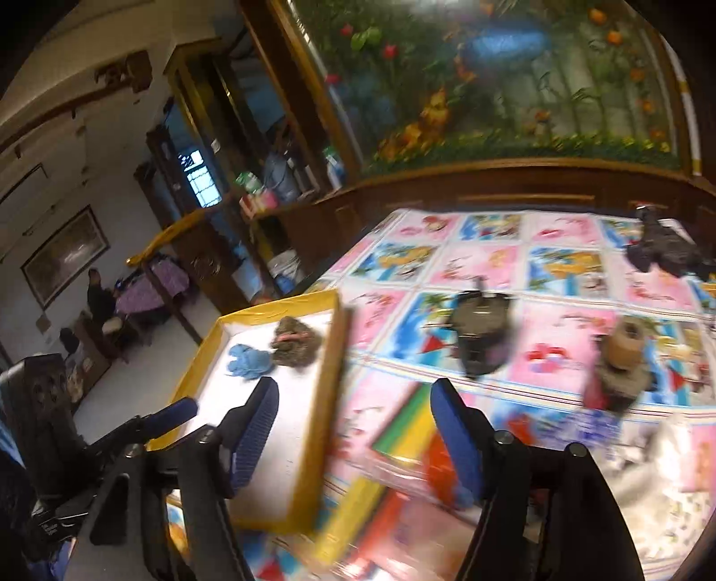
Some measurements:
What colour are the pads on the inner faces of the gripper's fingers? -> Dark blue
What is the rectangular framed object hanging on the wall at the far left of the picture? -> Picture
Depth to the cartoon-print tablecloth @ (559,268), please. Answer in metres. -> Maybe 0.315 m.
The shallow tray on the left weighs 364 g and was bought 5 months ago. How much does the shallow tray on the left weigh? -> The shallow tray on the left weighs 364 g.
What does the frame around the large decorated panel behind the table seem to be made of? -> Brown wood
Need depth of the spot at (141,395) from the camera. Answer in metres. -> About 1.973 m.
